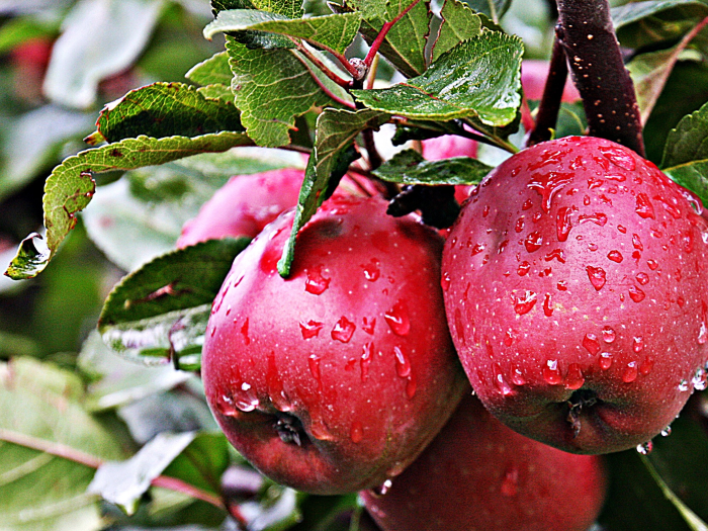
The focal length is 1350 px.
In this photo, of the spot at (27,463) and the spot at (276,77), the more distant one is the spot at (27,463).
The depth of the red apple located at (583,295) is 11.7 inches.
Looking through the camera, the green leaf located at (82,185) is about 12.4 inches away.
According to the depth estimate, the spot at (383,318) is 12.6 inches from the camera.
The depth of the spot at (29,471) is 19.3 inches.
